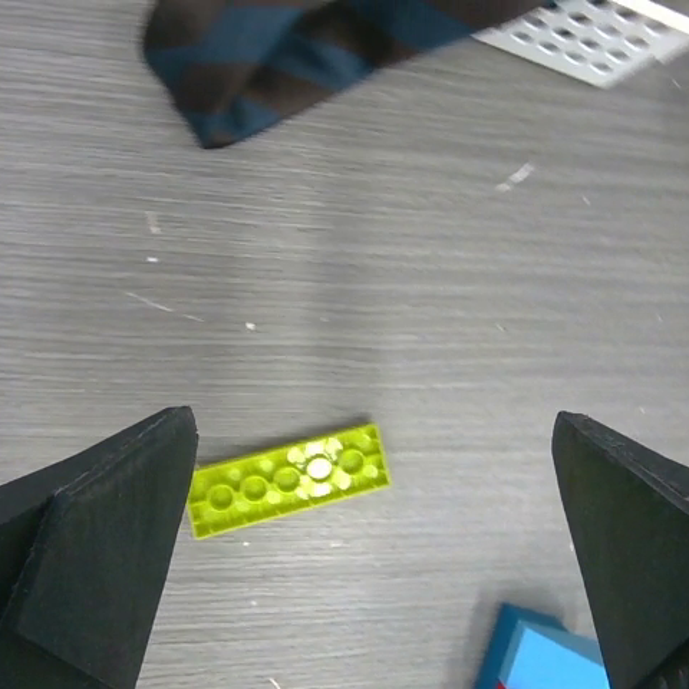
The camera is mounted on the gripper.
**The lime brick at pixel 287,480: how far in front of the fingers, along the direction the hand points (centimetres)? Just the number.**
6.3

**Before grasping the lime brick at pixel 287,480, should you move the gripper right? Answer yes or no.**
no

